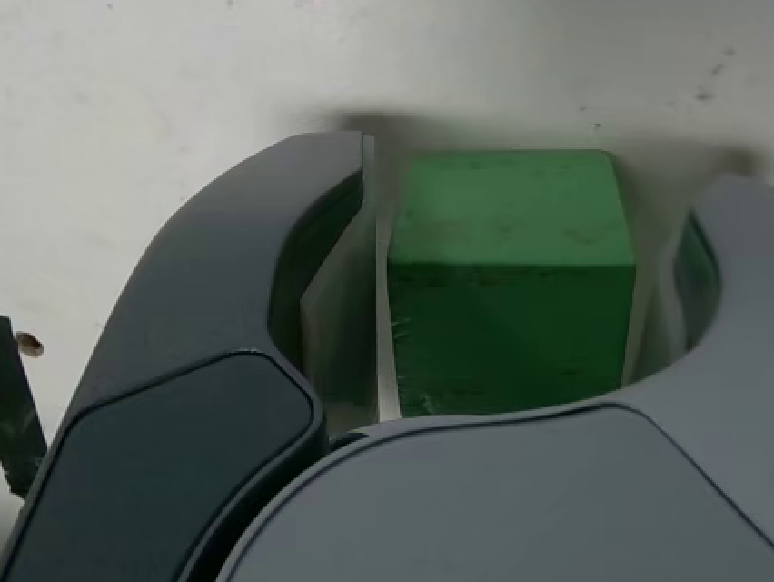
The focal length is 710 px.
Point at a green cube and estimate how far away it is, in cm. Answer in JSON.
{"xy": [509, 264], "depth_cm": 10.9}
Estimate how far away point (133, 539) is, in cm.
6.1
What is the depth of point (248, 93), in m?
0.145
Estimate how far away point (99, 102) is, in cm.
15.3
